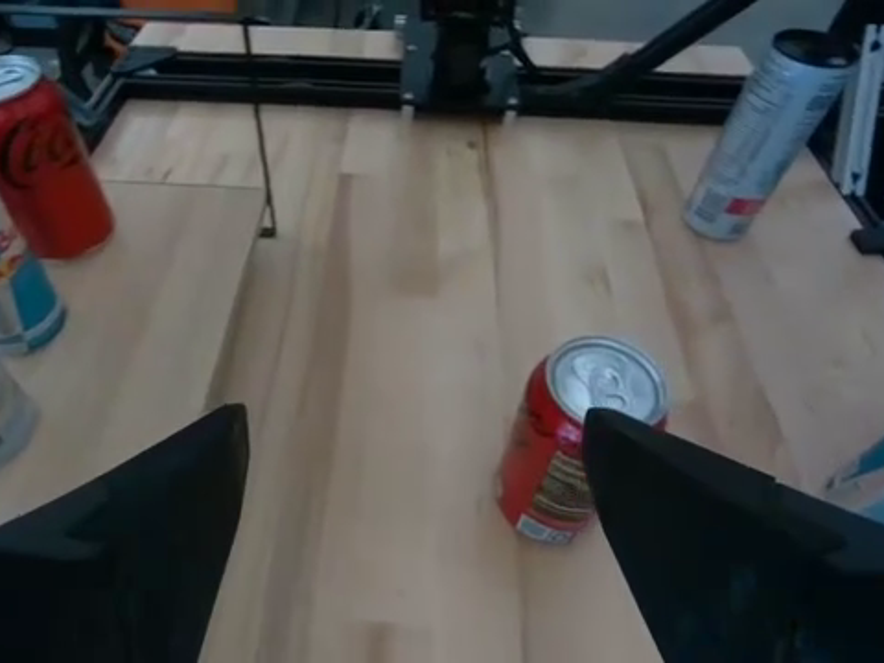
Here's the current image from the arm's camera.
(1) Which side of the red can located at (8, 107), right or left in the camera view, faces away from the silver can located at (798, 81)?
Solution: left
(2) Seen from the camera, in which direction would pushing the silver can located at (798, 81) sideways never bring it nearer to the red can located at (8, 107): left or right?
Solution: right
